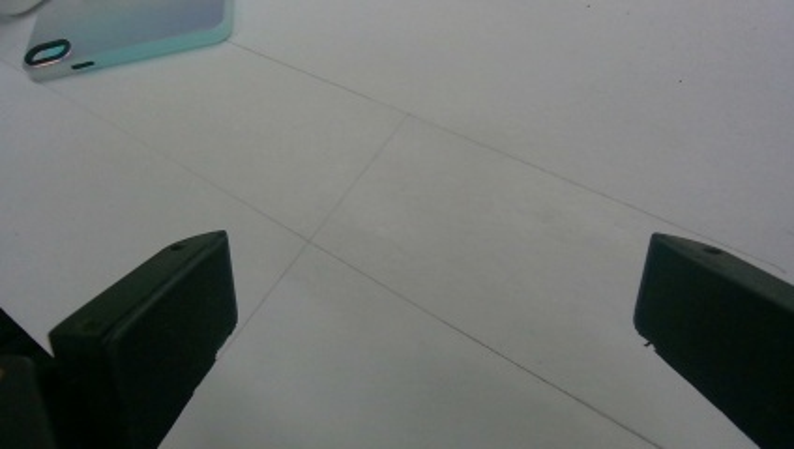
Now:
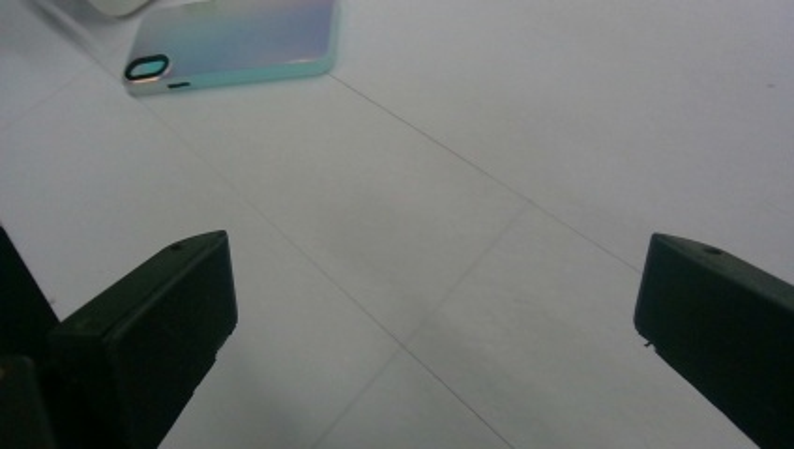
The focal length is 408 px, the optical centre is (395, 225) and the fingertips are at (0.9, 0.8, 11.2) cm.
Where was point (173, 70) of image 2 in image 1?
[74, 51]
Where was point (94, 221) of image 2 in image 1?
[7, 193]
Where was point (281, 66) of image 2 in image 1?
[180, 37]
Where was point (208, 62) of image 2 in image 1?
[109, 40]
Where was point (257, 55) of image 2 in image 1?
[157, 30]
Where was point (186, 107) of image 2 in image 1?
[92, 85]
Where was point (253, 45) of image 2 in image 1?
[152, 22]
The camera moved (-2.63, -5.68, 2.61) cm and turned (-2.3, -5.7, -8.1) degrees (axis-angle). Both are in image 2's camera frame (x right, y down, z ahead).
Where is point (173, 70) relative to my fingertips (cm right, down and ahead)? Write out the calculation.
Match in image 1: (74, 51)
Lens distortion: small
Without the rotation = (74, 51) rotated by (2.3, 5.7, 8.1) degrees = (156, 5)
Disparity in y = 5 - 70 = -65 px
Pixels from centre = 5 - 225 = -220 px
Depth = (focal length × move down - pixels from centre × move ahead) / disparity = (408 × (-5.68) - (-220) × 2.61) / (-65) = (-2317.44 - (-574.2)) / (-65) = -1743.24 / (-65) = 26.8 cm
Right of the camera ≈ -14.7 cm
Down from the camera ≈ -10.4 cm
From the fingertips = (right, down, depth) - fingertips = (-14.7, -10.4, 26.8) - (0.9, 0.8, 11.2) = (-15.6, -11.2, 15.6) cm
Between the fingers? no
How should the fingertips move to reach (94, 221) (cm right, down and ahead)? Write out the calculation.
Match in image 1: (7, 193)
Lens distortion: small
Without the rotation = (7, 193) rotated by (2.3, 5.7, 8.1) degrees = (84, 132)
Disparity in y = 132 - 221 = -89 px
Pixels from centre = 132 - 225 = -93 px
Depth = (focal length × move down - pixels from centre × move ahead) / disparity = (408 × (-5.68) - (-93) × 2.61) / (-89) = (-2317.44 - (-242.73)) / (-89) = -2074.71 / (-89) = 23.3 cm
Right of the camera ≈ -17.4 cm
Down from the camera ≈ -0.2 cm
From the fingertips = (right, down, depth) - fingertips = (-17.4, -0.2, 23.3) - (0.9, 0.8, 11.2) = (-18.3, -1.0, 12.1) cm
Between the fingers? no
